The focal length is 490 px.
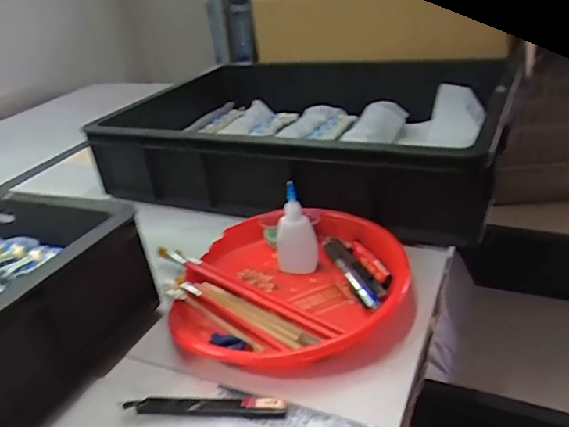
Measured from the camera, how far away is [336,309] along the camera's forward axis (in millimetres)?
487

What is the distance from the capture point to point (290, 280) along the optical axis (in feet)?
1.760

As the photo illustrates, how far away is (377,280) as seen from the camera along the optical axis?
0.514m

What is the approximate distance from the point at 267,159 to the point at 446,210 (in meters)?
0.225

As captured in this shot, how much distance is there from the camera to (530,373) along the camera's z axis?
2.772 feet

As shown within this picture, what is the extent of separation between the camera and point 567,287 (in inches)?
33.60

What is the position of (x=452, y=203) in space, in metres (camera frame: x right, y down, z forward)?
(0.185, -0.011, 0.543)

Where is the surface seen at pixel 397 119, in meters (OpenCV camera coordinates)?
(0.200, -0.166, 0.868)

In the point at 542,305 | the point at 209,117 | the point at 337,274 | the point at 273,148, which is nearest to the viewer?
the point at 337,274

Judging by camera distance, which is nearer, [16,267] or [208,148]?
[16,267]

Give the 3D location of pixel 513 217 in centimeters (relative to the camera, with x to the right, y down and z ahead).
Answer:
(101.7, 1.9, 218.6)

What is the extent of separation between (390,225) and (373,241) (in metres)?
0.047

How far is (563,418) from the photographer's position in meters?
0.517

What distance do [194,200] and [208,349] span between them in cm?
33.6

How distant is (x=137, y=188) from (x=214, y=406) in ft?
1.477

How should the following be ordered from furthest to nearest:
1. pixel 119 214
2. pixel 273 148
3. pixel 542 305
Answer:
pixel 542 305 > pixel 273 148 > pixel 119 214

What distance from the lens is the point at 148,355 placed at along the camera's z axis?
18.85 inches

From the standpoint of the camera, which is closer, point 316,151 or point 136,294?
point 136,294

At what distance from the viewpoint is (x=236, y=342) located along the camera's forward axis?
17.80 inches

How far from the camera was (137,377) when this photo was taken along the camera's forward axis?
1.478 feet

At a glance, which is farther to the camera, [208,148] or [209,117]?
[209,117]

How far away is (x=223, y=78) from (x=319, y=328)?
681 mm

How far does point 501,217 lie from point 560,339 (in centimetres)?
139.4
